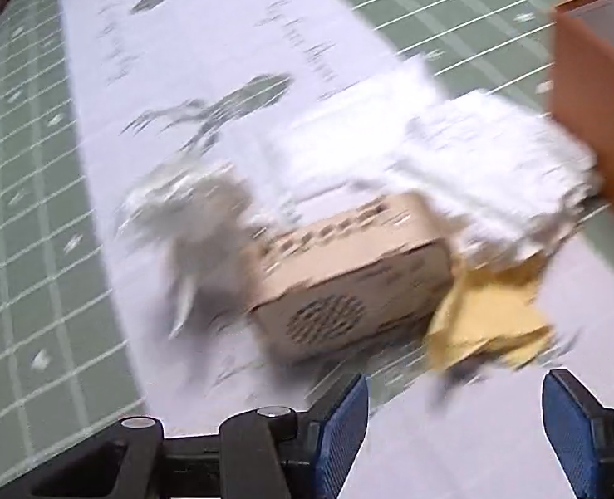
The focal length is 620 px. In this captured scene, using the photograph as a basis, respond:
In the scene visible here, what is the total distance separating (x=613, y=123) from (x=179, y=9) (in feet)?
1.718

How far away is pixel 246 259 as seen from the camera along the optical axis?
1.092ft

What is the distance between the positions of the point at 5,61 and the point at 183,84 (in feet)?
1.147

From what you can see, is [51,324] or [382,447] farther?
[51,324]

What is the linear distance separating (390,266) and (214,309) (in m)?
0.146

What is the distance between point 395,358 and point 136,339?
7.07 inches

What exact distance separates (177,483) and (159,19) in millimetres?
668

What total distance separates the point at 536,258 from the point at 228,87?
0.328 metres

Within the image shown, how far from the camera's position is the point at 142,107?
0.574m

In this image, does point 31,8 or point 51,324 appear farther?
point 31,8

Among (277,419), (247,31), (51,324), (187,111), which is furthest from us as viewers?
(247,31)

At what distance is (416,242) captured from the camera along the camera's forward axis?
30.9cm

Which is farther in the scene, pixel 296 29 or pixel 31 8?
pixel 31 8

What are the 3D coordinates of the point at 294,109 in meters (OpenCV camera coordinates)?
(-0.013, -0.116, 0.512)

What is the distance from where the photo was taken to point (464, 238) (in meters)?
0.341

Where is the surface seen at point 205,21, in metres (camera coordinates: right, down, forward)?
(-0.119, -0.244, 0.642)

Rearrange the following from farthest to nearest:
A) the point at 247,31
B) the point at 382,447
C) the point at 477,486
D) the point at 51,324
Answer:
the point at 247,31 → the point at 51,324 → the point at 382,447 → the point at 477,486

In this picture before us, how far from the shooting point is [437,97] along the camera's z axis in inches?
18.65

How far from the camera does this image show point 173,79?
588 mm

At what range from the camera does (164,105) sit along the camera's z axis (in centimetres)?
56.5

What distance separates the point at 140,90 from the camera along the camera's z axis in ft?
1.942

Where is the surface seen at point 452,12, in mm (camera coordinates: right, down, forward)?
(129, -223, 541)

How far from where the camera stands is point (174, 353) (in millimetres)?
401
